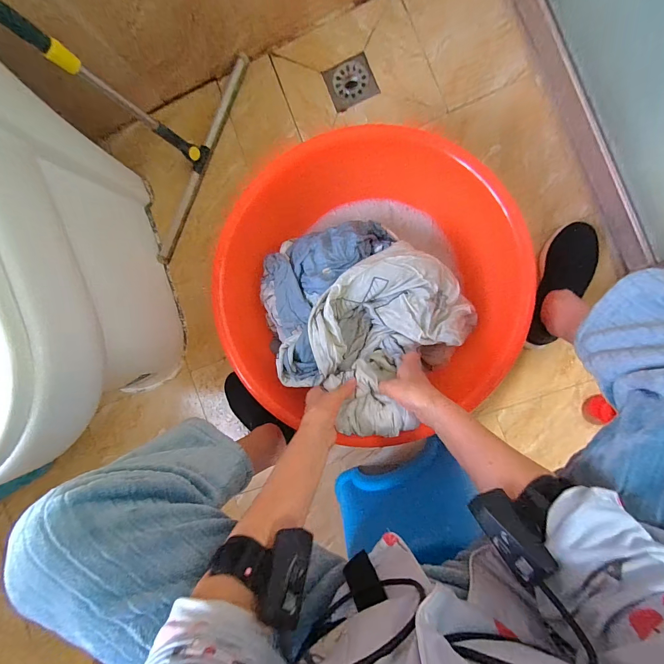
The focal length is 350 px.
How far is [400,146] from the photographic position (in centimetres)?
58.8

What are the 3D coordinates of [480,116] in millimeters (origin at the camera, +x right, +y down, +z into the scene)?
(297, -433, 695)

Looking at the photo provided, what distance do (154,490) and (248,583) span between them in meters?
0.14

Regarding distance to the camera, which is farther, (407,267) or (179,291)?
(179,291)

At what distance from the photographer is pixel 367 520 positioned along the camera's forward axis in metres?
0.57

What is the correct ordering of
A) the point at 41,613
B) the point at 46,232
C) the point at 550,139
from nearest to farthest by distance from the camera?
the point at 41,613 → the point at 46,232 → the point at 550,139

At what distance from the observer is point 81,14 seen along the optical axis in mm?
606

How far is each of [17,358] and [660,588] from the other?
24.57 inches

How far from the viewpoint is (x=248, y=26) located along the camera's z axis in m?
0.74

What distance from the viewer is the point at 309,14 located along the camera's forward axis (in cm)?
75.1

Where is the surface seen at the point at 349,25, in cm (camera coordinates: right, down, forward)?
(3.8, -66.6, 75.3)

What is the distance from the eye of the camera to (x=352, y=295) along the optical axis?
570mm

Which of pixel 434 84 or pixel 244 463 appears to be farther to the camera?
pixel 434 84

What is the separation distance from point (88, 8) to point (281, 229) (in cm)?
49.4

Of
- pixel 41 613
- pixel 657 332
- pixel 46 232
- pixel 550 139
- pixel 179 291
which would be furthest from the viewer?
pixel 179 291

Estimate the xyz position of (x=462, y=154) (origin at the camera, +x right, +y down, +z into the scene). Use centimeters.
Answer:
(20.9, -28.4, 55.4)

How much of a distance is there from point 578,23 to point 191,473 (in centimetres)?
91.1

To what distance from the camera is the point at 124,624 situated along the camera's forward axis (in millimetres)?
307

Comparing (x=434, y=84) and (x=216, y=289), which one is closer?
(x=216, y=289)

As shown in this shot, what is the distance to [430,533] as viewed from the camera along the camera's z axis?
1.632 ft

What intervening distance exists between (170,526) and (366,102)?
840 mm

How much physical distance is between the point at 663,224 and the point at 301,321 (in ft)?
2.06

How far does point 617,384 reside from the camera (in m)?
0.36
